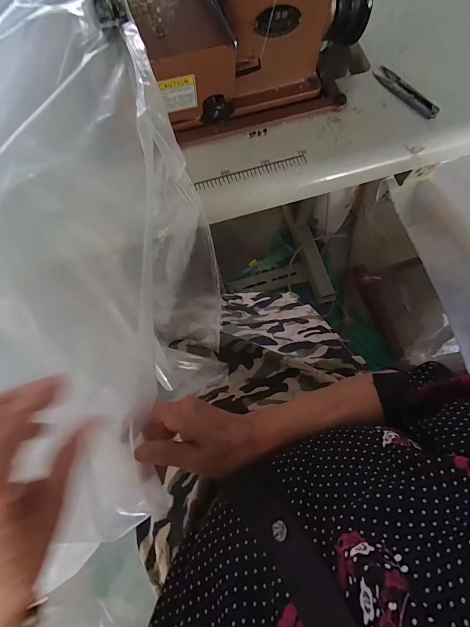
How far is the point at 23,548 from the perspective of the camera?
0.18 meters

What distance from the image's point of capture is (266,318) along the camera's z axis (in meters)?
0.64

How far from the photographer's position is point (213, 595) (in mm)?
225

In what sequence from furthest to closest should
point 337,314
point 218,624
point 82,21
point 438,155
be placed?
point 337,314
point 438,155
point 82,21
point 218,624

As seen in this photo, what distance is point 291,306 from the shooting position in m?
0.67

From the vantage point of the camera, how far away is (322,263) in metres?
1.06

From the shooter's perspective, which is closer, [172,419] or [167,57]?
[172,419]

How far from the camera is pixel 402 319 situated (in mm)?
1093

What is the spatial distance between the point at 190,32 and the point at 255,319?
440 millimetres

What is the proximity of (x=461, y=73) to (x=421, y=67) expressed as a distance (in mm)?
53

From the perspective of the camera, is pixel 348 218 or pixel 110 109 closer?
pixel 110 109

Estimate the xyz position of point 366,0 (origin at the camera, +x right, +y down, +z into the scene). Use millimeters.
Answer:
(151, -358, 371)

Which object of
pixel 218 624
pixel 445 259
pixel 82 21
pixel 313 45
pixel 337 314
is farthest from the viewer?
pixel 337 314

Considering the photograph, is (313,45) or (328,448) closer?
(328,448)

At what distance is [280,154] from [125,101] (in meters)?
0.19

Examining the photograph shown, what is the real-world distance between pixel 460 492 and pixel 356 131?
0.41 meters

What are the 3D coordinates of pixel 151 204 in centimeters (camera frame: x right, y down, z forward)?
(-8.5, -11.0, 32.8)

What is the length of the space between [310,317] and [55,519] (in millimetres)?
525

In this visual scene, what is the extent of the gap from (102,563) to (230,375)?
0.70m

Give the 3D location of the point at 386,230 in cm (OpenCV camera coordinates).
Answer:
(54.9, -30.2, 117.3)

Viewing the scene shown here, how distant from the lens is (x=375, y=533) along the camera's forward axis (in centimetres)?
21.4

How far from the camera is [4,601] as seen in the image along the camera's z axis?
0.575 feet

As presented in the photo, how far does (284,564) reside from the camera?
0.22m
